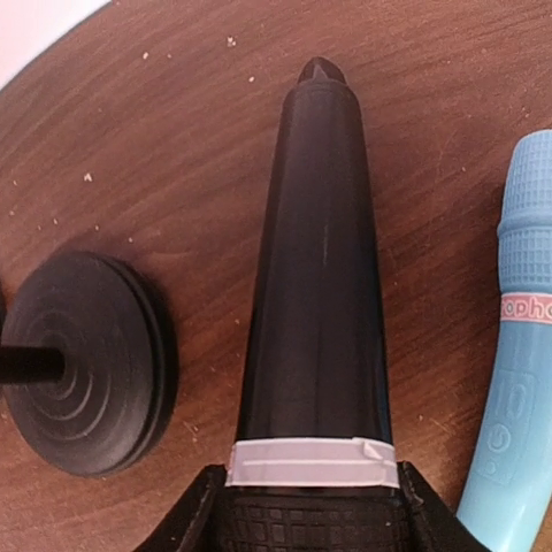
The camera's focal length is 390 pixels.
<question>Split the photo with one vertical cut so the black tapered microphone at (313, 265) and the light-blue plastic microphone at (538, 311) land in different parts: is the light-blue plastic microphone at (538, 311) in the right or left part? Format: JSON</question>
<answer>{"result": "right"}</answer>
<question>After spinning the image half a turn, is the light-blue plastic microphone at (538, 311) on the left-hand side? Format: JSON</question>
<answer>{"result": "yes"}</answer>
